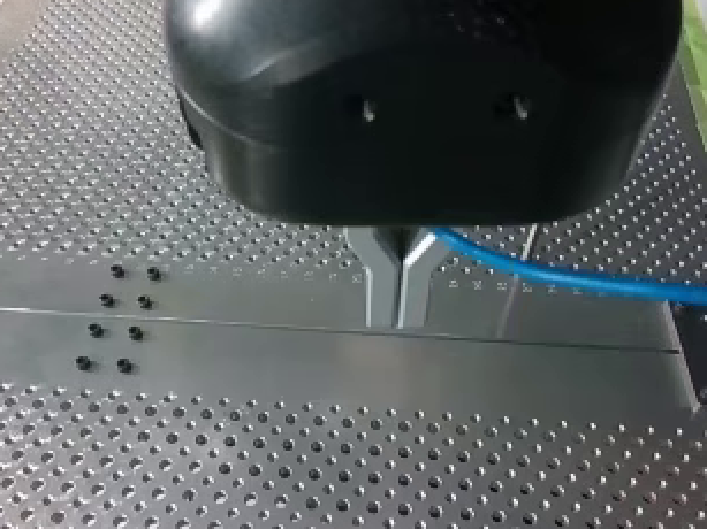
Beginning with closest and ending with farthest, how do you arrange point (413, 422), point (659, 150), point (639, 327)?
point (413, 422) → point (639, 327) → point (659, 150)

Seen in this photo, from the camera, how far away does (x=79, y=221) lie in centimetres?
61.3

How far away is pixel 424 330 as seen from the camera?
54.5cm

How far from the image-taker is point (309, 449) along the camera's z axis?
474 millimetres

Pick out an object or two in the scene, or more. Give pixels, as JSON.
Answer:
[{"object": "blue cable", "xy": [593, 286]}]

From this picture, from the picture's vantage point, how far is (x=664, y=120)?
0.726 meters

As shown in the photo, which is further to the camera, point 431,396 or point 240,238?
point 240,238

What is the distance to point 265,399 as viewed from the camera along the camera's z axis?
49.9 centimetres

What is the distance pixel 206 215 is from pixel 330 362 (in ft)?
0.633

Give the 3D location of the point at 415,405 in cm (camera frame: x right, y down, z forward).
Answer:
(4.5, 10.2, 49.9)

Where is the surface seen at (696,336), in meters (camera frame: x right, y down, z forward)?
(0.263, 0.056, 0.542)

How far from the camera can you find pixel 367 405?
49.8 cm

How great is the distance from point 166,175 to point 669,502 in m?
0.491

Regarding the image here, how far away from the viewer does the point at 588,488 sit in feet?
1.516

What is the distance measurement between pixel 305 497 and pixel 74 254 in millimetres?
293

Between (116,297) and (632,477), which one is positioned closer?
(632,477)

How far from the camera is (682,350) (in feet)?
1.748

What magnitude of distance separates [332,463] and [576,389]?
187mm
